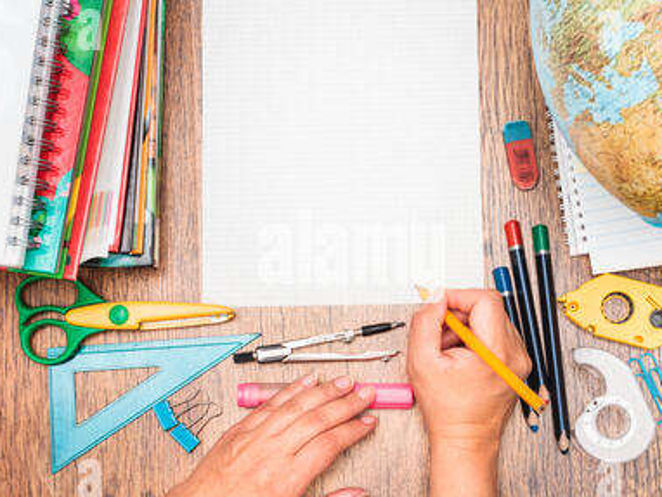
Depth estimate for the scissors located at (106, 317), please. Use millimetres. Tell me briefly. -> The camera is separated from the scissors located at (106, 317) by 482 mm.
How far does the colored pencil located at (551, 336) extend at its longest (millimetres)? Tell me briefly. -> A ruler laid along the colored pencil located at (551, 336) would read about 171 mm.
